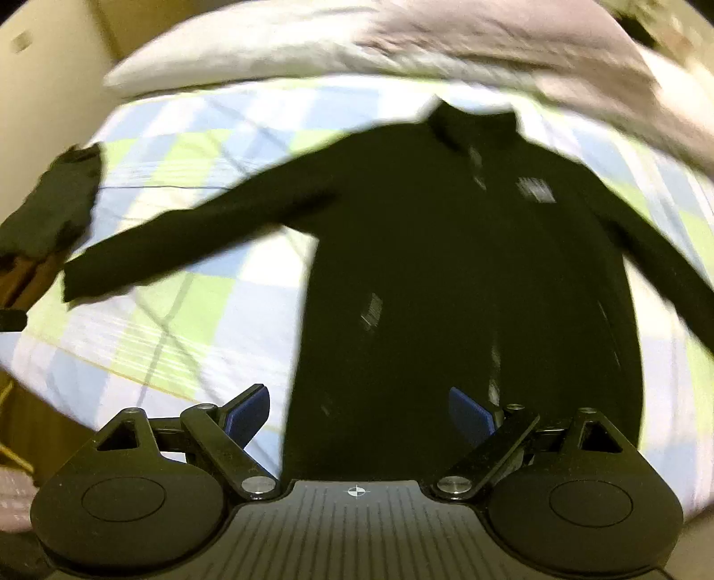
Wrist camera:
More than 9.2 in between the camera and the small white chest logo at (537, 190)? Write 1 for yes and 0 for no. 1
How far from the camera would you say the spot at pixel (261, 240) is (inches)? around 16.9 in
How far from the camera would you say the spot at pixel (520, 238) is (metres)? around 0.377 m
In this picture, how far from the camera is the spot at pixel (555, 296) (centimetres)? around 33.9 cm
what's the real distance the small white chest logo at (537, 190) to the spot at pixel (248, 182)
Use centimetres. around 42.4 cm
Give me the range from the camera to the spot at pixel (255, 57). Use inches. around 23.2 in
